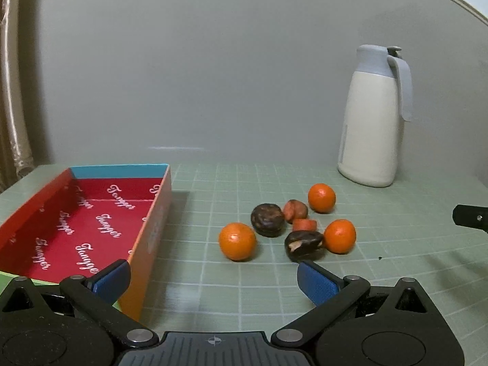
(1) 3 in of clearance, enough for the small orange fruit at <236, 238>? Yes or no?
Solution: Yes
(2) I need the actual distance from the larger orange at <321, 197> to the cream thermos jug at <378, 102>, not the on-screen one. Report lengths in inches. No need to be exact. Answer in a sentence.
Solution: A string stretched from the larger orange at <321, 197> to the cream thermos jug at <378, 102> would measure 8 in.
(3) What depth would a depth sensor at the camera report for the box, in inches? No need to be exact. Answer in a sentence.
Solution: The estimated depth of the box from the camera is 13 in.
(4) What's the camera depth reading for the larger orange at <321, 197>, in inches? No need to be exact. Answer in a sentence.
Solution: The estimated depth of the larger orange at <321, 197> from the camera is 13 in.
